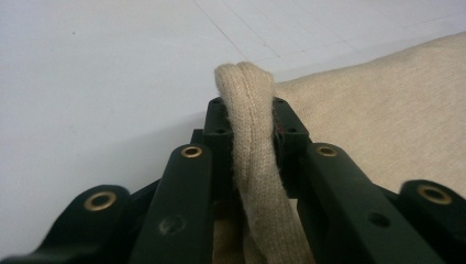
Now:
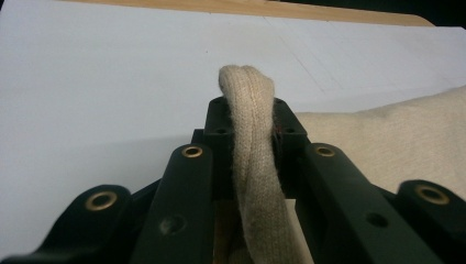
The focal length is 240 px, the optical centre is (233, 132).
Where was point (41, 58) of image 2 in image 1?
out of view
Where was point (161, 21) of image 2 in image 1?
out of view
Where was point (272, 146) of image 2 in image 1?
moved
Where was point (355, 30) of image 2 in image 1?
out of view
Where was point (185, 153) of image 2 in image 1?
on the gripper
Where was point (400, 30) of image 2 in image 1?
out of view
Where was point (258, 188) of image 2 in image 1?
moved
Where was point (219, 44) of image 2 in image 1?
[99, 21]
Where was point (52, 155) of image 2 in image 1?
out of view
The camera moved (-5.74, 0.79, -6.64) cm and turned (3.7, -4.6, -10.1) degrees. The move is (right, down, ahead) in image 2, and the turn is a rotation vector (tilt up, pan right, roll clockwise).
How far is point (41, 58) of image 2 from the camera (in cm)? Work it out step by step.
In image 1: out of view, so can't triangulate
Depth by eye ≈ 18.7 cm
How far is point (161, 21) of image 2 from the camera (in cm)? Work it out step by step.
In image 1: out of view, so can't triangulate
Depth by eye ≈ 26.2 cm
